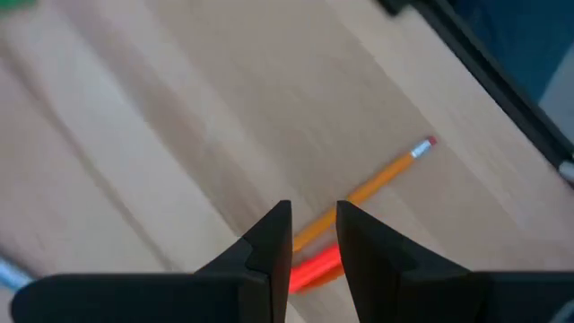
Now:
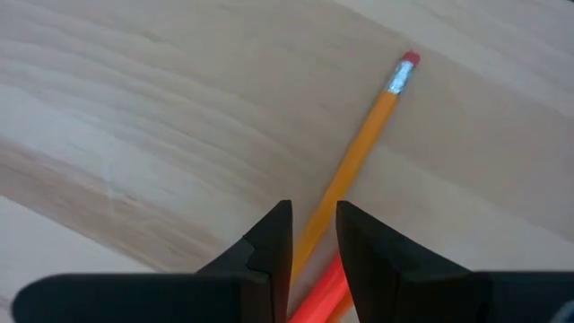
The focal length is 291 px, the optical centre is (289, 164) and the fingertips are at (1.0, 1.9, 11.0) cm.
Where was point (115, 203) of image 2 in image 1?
[206, 145]
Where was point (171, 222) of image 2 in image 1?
[238, 175]
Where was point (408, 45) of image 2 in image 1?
[432, 133]
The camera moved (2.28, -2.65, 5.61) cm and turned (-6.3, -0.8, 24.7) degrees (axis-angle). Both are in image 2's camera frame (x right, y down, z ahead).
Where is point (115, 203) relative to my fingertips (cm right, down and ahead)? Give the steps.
Match in image 1: (206, 145)
Lens distortion: small
With the camera's turn undone = (206, 145) rotated by (6.3, 0.8, -24.7) degrees = (203, 150)
Disparity in x = 203 - 115 = 88 px
Pixels from centre = 203 - 289 = -86 px
Depth = (focal length × move right - pixels from centre × move ahead) / disparity = (291 × 2.28 - (-86) × 5.61) / 88 = (663.48 - (-482.46)) / 88 = 1145.94 / 88 = 13.0 cm
Right of the camera = (x - centre x) × depth / focal length = (115 - 289) × 13.0 / 291 = -7.8 cm
Down from the camera = (y - centre y) × depth / focal length = (203 - 164) × 13.0 / 291 = 1.7 cm
From the fingertips = (right, down, depth) - fingertips = (-7.8, 1.7, 13.0) - (1.0, 1.9, 11.0) = (-8.8, -0.2, 2.0) cm
Would closing now pinch that exact spot? no
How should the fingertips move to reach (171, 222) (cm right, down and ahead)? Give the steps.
Match in image 1: (238, 175)
Lens distortion: small
With the camera's turn undone = (238, 175) rotated by (6.3, 0.8, -24.7) degrees = (245, 163)
Disparity in x = 245 - 171 = 74 px
Pixels from centre = 245 - 289 = -44 px
Depth = (focal length × move right - pixels from centre × move ahead) / disparity = (291 × 2.28 - (-44) × 5.61) / 74 = (663.48 - (-246.84)) / 74 = 910.32 / 74 = 12.3 cm
Right of the camera = (x - centre x) × depth / focal length = (171 - 289) × 12.3 / 291 = -5.0 cm
Down from the camera = (y - centre y) × depth / focal length = (222 - 164) × 12.3 / 291 = 2.5 cm
From the fingertips = (right, down, depth) - fingertips = (-5.0, 2.5, 12.3) - (1.0, 1.9, 11.0) = (-6.0, 0.6, 1.3) cm
Would closing now pinch that exact spot? no
